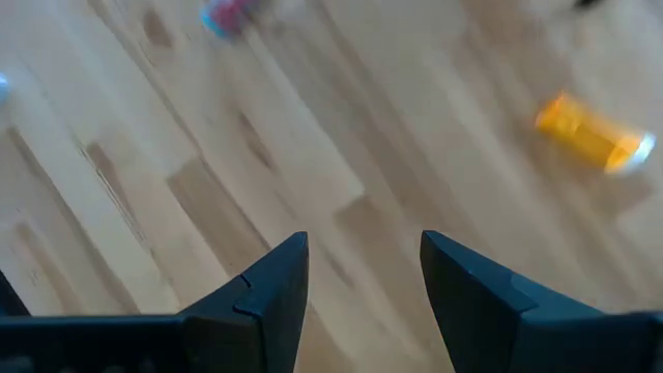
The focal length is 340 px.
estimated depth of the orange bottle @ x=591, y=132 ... 23.6 cm
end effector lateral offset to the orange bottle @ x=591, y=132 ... right by 16.8 cm
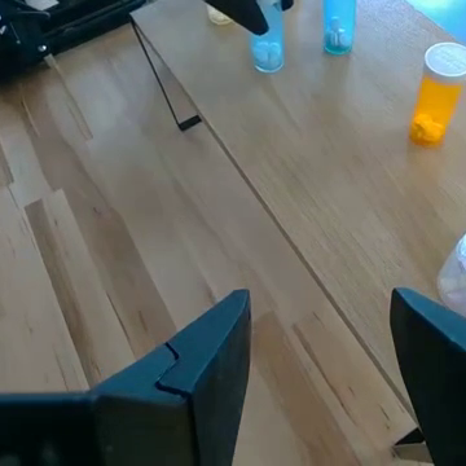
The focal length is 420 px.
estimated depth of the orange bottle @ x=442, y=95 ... 23.4 cm
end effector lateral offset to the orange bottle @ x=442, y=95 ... right by 7.5 cm
